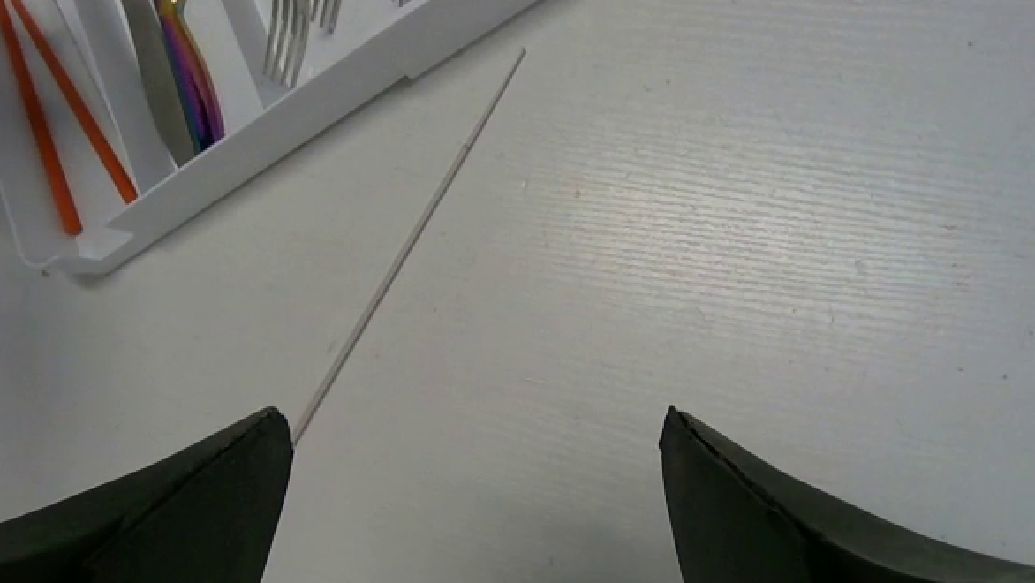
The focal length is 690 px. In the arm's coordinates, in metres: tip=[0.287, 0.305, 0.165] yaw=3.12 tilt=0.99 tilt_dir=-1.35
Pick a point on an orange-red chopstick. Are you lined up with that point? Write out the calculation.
Orange-red chopstick: at (62, 195)
Where the gripper would land if it went straight down: (612, 413)
Offset right in the image ≈ -0.313 m
Offset up in the image ≈ 0.118 m
Image right, in the arm's axes = (cos(yaw), sin(yaw)) = (cos(3.12), sin(3.12)) = (-1.000, 0.022)
Image up, in the arm's axes = (-sin(yaw), cos(yaw)) = (-0.022, -1.000)
Move = offset right × image right + offset up × image up = -0.313 × (-1.000, 0.022) + 0.118 × (-0.022, -1.000) = (0.310, -0.125) m
Target = tip + move = (0.287, 0.305) + (0.310, -0.125) = (0.597, 0.180) m
Length of the move = √(0.310² + (-0.125)²) = 0.334 m
Lined up (within 0.02 m)? 0.334 ≥ 0.02, so no
